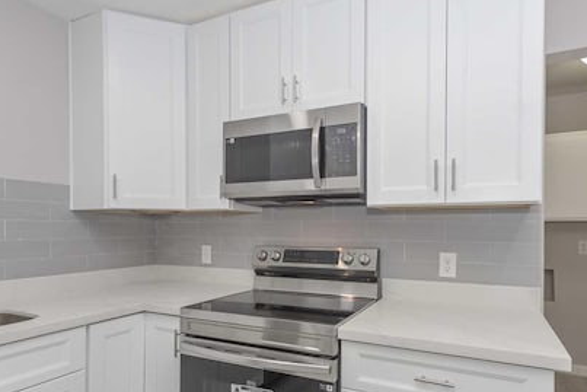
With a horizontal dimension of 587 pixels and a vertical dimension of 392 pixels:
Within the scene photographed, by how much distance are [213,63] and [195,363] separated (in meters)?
1.51

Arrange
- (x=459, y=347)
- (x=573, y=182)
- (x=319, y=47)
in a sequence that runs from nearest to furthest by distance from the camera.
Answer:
(x=459, y=347), (x=319, y=47), (x=573, y=182)

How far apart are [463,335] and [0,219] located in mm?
2137

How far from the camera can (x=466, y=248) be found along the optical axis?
1.76 metres

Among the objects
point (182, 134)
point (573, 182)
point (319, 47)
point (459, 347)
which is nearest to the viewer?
point (459, 347)

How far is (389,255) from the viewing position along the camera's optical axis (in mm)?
1921

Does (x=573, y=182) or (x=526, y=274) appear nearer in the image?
(x=526, y=274)

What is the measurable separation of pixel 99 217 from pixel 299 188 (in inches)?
53.2

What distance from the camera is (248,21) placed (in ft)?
6.72

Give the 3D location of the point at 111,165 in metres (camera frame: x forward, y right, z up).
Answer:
(2.13, -0.95, 0.15)

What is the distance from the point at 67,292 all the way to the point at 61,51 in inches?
51.7

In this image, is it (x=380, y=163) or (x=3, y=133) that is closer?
(x=380, y=163)

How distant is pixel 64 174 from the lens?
2235mm

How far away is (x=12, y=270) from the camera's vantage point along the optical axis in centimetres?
197

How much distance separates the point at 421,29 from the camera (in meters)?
1.61

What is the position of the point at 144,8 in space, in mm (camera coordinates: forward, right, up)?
(2187, -769, 976)

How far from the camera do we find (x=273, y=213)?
2293 mm

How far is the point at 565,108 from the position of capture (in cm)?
347

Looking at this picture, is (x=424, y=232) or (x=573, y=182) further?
(x=573, y=182)

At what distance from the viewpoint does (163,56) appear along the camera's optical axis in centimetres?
225

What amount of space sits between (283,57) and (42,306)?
5.30ft

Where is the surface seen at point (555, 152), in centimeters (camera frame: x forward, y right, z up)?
(325, 230, 37)

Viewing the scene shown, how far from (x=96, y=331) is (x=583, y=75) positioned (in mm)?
3868
